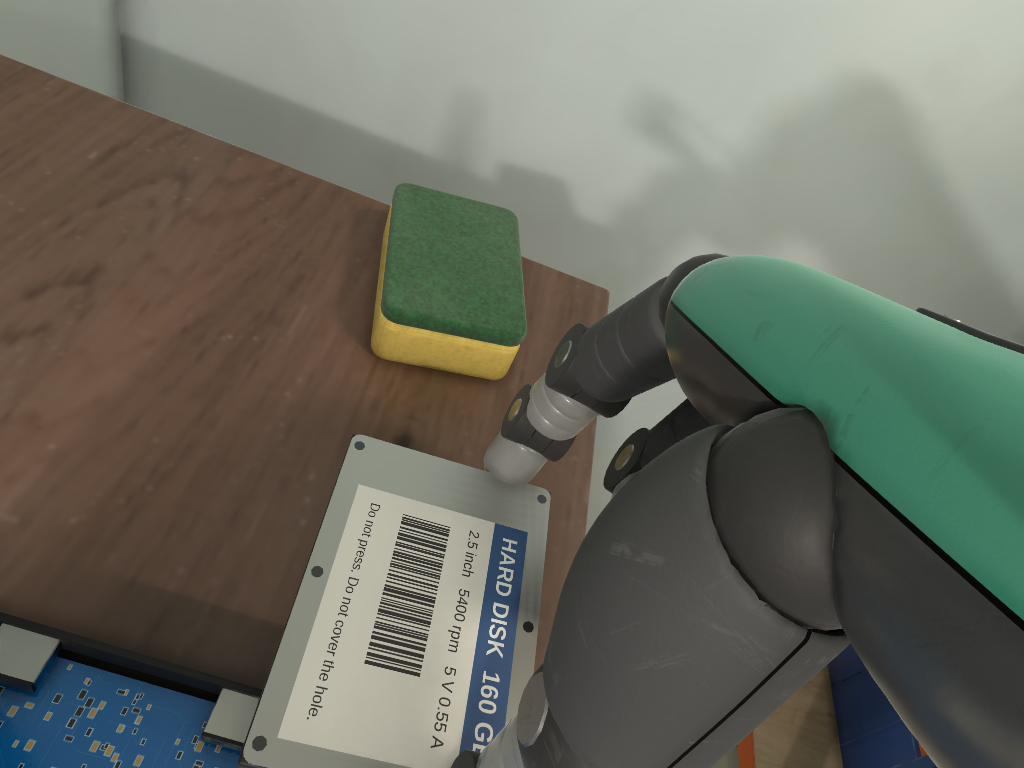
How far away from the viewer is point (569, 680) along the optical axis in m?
0.11

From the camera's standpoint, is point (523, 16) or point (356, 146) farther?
point (356, 146)

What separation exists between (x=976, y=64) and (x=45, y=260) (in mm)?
712

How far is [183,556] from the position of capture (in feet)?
0.77

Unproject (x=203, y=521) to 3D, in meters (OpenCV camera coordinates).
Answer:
(-0.106, 0.047, 0.245)

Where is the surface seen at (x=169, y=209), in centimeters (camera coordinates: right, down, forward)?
(-16.1, -8.2, 33.4)

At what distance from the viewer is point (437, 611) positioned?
20.2cm

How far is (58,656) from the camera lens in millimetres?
199

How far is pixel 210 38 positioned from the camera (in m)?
0.70

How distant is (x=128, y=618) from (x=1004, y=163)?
0.79m

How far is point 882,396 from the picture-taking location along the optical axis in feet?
0.28

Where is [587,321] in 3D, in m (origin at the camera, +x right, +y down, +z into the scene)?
(0.041, -0.034, 0.384)

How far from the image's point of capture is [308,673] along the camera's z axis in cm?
18.1

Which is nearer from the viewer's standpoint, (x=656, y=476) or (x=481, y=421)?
(x=656, y=476)

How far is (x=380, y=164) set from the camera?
77.4 cm

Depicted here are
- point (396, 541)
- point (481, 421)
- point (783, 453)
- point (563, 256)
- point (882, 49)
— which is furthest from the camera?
point (563, 256)

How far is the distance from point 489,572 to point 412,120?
62.0 cm

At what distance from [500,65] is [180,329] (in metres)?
0.49

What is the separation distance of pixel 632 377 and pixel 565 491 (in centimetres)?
13.3

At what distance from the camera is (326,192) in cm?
38.1

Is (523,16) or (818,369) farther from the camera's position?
(523,16)

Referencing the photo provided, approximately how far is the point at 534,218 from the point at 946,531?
2.454ft

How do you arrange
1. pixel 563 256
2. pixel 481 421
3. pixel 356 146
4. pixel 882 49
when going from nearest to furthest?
pixel 481 421 → pixel 882 49 → pixel 356 146 → pixel 563 256
